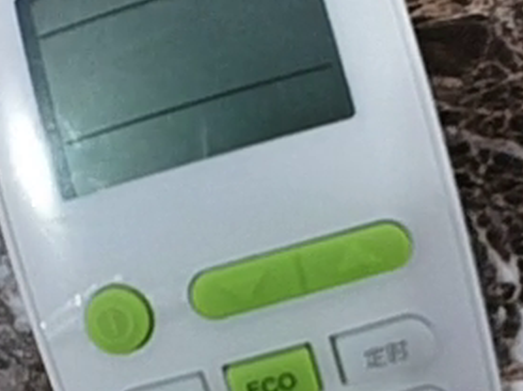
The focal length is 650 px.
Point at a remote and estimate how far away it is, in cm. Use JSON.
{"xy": [209, 134], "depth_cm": 7.3}
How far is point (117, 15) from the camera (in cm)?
7.1
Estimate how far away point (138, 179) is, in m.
0.073
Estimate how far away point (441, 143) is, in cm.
7.5
